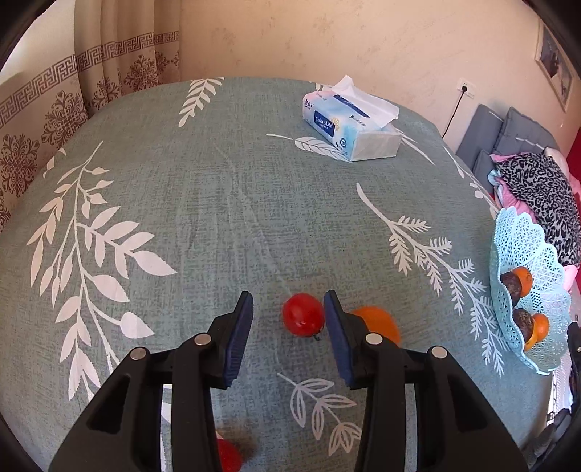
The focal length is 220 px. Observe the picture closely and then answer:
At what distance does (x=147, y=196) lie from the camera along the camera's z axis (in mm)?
184

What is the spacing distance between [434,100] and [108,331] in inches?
59.12

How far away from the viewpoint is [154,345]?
0.12m

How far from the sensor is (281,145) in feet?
0.83

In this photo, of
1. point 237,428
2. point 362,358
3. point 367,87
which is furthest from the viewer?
point 367,87

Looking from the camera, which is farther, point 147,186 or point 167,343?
point 147,186

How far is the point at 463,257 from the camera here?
0.20 meters

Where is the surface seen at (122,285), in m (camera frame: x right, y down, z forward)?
(-0.127, 0.035, 0.135)

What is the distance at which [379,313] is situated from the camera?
124mm

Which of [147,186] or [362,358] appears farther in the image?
[147,186]

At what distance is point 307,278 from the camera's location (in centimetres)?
16.3

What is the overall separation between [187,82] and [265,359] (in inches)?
18.35

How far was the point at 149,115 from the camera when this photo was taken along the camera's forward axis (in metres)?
0.28

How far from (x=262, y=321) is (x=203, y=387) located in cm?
8.7

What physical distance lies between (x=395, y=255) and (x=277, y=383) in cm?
14.5

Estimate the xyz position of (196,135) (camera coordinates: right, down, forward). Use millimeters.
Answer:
(-118, -134, 249)

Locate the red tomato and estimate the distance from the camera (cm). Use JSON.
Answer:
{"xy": [303, 315], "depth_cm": 12.6}

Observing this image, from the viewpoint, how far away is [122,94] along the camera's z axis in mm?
433
